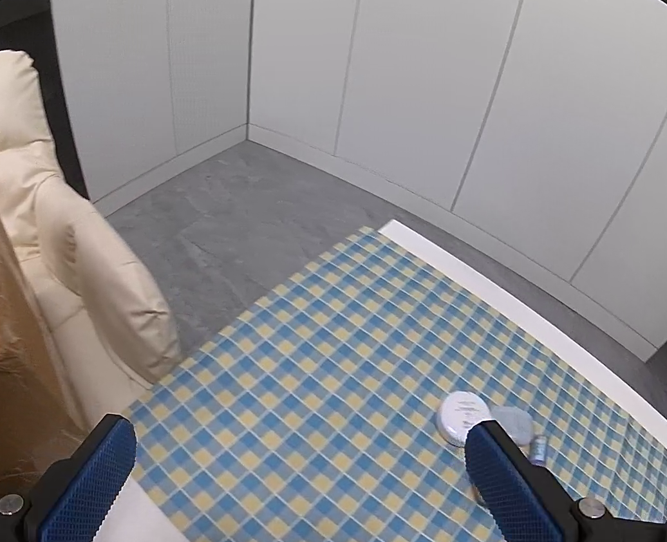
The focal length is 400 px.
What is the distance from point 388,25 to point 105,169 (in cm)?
97.5

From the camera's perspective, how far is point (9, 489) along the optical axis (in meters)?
0.204

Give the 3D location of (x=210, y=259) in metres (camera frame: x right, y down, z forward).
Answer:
(-0.348, -0.037, 1.094)

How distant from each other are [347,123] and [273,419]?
3.862 feet

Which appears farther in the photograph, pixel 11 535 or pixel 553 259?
pixel 553 259

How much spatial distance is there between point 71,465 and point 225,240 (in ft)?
3.708

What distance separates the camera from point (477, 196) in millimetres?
1197

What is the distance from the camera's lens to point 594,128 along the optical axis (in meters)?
0.854

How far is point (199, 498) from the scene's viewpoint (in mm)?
271

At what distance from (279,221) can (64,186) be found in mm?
836

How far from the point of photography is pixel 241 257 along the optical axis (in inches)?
43.92

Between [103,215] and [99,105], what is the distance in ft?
1.261

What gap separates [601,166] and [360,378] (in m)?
0.980

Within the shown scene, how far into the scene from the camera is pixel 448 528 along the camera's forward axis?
0.281 metres

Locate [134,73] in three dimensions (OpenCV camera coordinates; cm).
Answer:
(-57.6, -61.2, 97.8)

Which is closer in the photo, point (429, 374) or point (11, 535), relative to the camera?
point (11, 535)

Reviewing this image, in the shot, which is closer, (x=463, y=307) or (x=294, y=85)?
(x=463, y=307)

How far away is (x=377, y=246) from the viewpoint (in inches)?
20.54

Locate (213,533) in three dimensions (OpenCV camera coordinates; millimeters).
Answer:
(-92, 206, 252)

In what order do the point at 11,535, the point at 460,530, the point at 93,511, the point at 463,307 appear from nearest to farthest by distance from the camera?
the point at 11,535 → the point at 93,511 → the point at 460,530 → the point at 463,307

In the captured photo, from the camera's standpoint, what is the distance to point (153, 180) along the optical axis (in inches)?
50.45

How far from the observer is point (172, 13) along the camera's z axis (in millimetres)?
956

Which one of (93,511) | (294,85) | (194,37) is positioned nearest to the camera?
(93,511)
